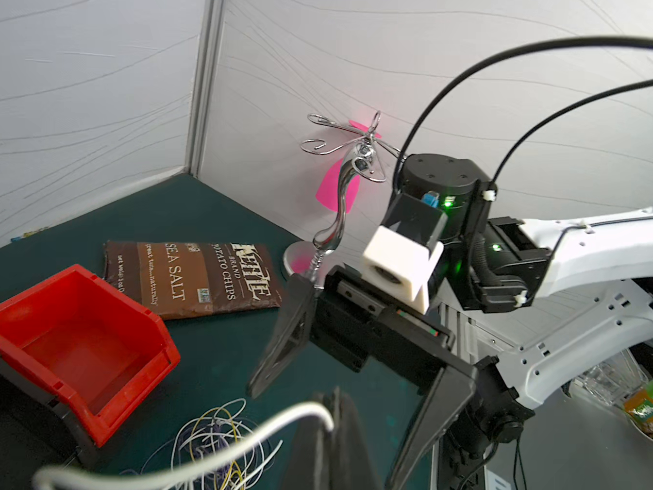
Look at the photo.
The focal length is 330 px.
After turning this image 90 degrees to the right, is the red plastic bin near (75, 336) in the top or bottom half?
top
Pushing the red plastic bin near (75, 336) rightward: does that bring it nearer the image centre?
yes
